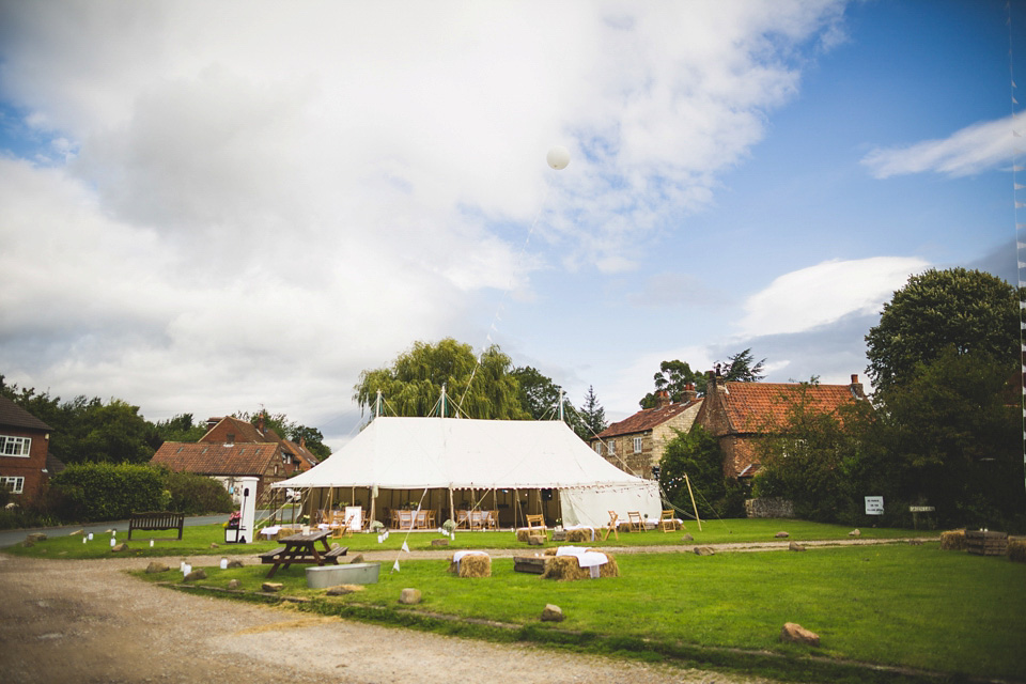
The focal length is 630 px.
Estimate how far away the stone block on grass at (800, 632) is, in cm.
580.1
